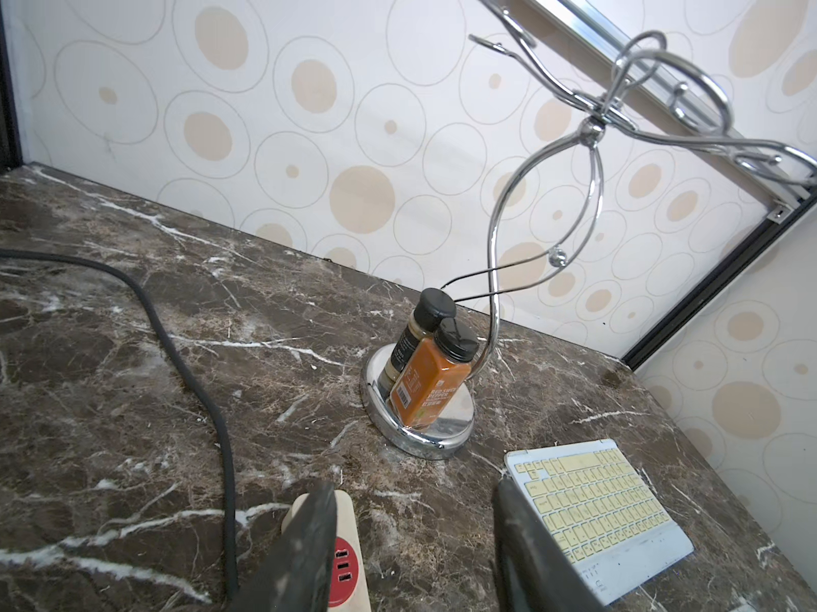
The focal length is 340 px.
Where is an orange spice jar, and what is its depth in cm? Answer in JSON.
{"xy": [438, 368], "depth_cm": 30.8}
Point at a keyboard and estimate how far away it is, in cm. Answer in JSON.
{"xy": [611, 528], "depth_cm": 40.0}
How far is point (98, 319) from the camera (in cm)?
31.0
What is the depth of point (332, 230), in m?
0.574
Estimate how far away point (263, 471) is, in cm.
28.0
